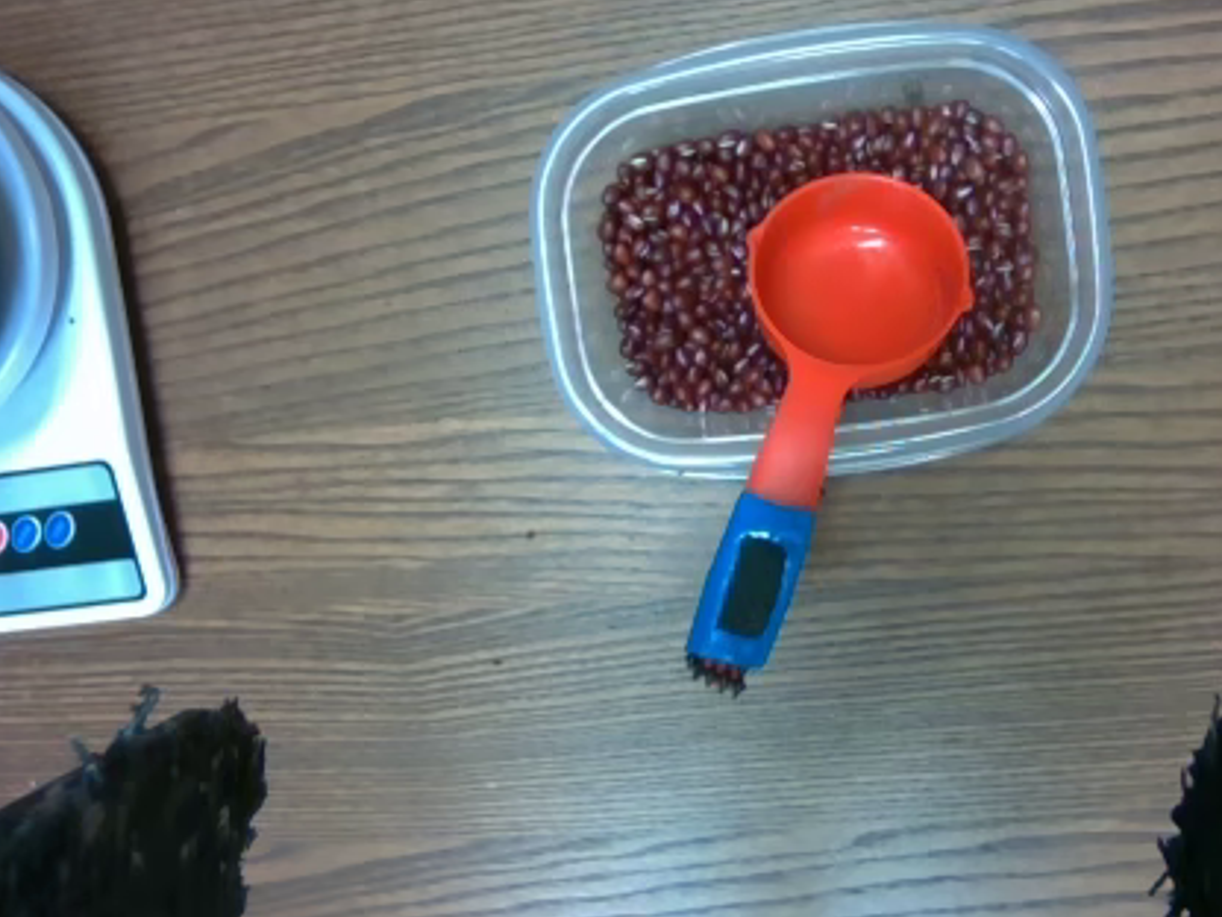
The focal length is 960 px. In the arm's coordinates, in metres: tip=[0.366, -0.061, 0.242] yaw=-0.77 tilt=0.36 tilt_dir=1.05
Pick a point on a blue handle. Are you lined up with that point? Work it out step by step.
Blue handle: at (750, 583)
Where the gripper would land: (790, 493)
Error right in the picture ≈ -0.010 m
Error up in the picture ≈ -0.024 m
Picture right, in the arm's axes = (cos(yaw), sin(yaw)) = (cos(-0.77), sin(-0.77)) = (0.718, -0.696)
Picture up, in the arm's axes = (-sin(yaw), cos(yaw)) = (0.696, 0.718)
Move = error right · picture right + error up · picture up = -0.010 · (0.718, -0.696) + (-0.024) · (0.696, 0.718) = (-0.024, -0.010) m
Goal = tip + move = (0.366, -0.061) + (-0.024, -0.010) = (0.342, -0.071) m
Length of the move = √((-0.024)² + (-0.010)²) = 0.026 m
Lined up (within 0.02 m)? 0.026 ≥ 0.02, so no
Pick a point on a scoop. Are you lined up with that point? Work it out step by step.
Scoop: at (862, 257)
Where the gripper would land: (790, 493)
Error right in the picture ≈ 0.019 m
Error up in the picture ≈ 0.066 m
Picture right, in the arm's axes = (cos(yaw), sin(yaw)) = (cos(-0.77), sin(-0.77)) = (0.718, -0.696)
Picture up, in the arm's axes = (-sin(yaw), cos(yaw)) = (0.696, 0.718)
Move = error right · picture right + error up · picture up = 0.019 · (0.718, -0.696) + 0.066 · (0.696, 0.718) = (0.060, 0.034) m
Goal = tip + move = (0.366, -0.061) + (0.060, 0.034) = (0.426, -0.027) m
Length of the move = √(0.060² + 0.034²) = 0.069 m
Lined up (within 0.02 m)? 0.069 ≥ 0.02, so no
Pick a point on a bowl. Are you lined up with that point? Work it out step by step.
Bowl: at (776, 80)
Where the gripper would land: (790, 493)
Error right in the picture ≈ -0.006 m
Error up in the picture ≈ 0.115 m
Picture right, in the arm's axes = (cos(yaw), sin(yaw)) = (cos(-0.77), sin(-0.77)) = (0.718, -0.696)
Picture up, in the arm's axes = (-sin(yaw), cos(yaw)) = (0.696, 0.718)
Move = error right · picture right + error up · picture up = -0.006 · (0.718, -0.696) + 0.115 · (0.696, 0.718) = (0.076, 0.087) m
Goal = tip + move = (0.366, -0.061) + (0.076, 0.087) = (0.442, 0.026) m
Length of the move = √(0.076² + 0.087²) = 0.116 m
Lined up (within 0.02 m)? 0.116 ≥ 0.02, so no
